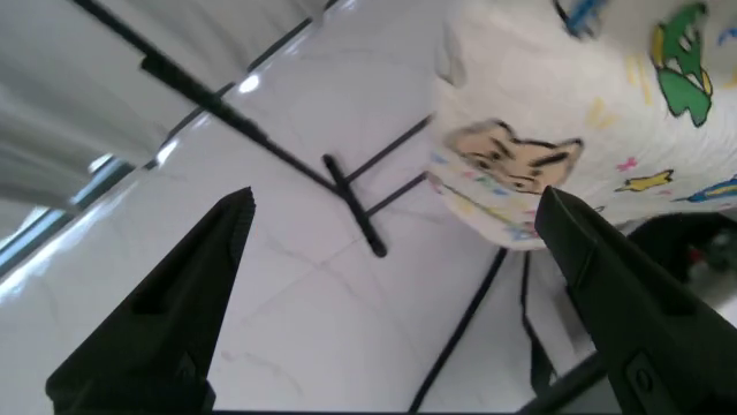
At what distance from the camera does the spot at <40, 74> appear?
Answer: approx. 118.4 centimetres
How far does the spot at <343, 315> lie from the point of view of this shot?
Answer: approx. 110.4 centimetres
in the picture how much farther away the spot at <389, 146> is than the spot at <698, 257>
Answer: approx. 57.9 centimetres
